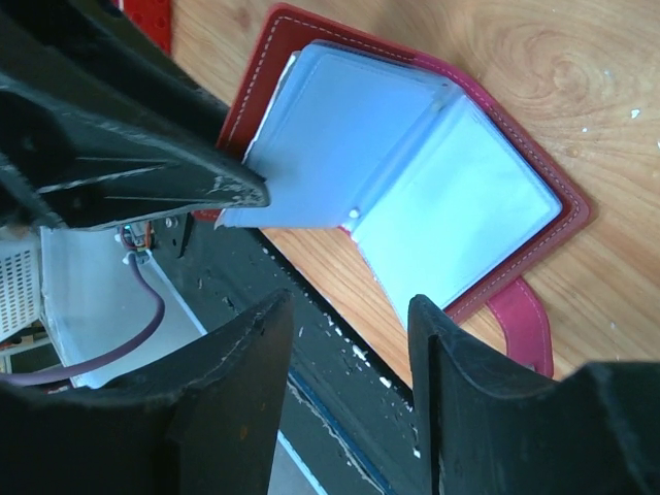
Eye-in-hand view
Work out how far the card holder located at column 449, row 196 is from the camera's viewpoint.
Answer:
From the viewpoint of this photo, the card holder located at column 449, row 196 is 184 millimetres away.
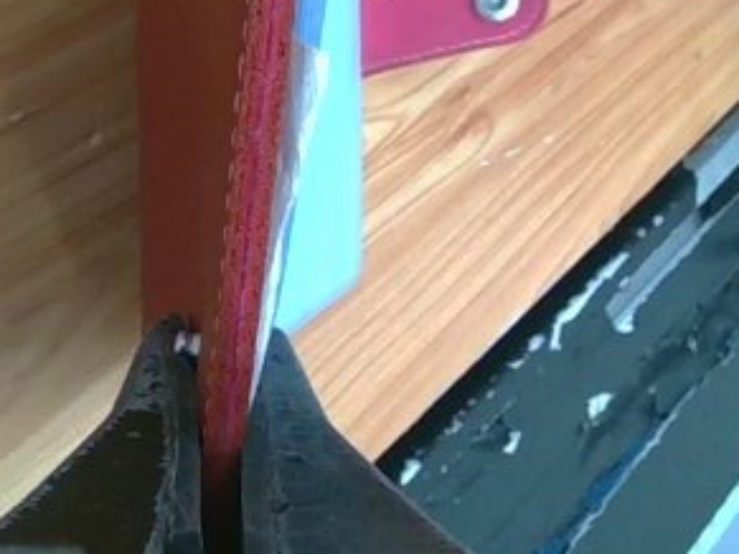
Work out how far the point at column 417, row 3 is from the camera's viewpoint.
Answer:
From the viewpoint of this photo, the point at column 417, row 3 is 242 millimetres away.
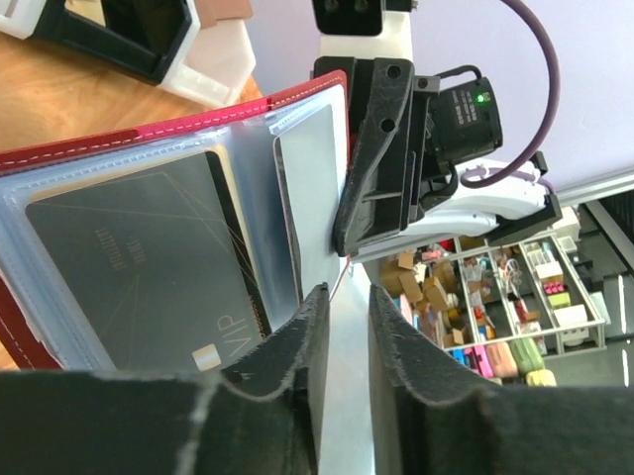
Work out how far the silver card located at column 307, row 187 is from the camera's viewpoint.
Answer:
From the viewpoint of this photo, the silver card located at column 307, row 187 is 182 millimetres away.
